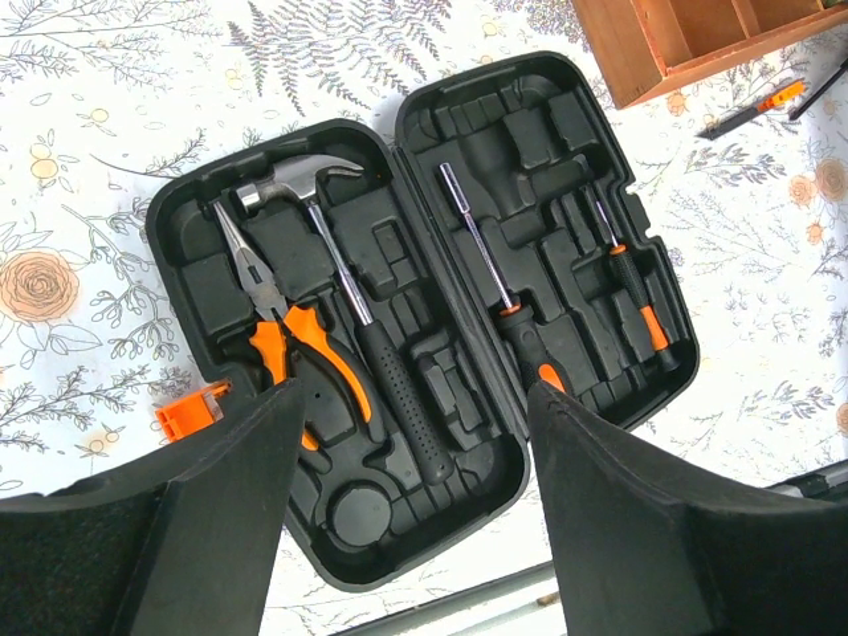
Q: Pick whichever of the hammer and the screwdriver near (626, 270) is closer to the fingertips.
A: The hammer
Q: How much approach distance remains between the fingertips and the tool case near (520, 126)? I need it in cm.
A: 23.5 cm
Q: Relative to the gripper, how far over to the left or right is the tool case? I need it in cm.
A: Right by 6.6 cm
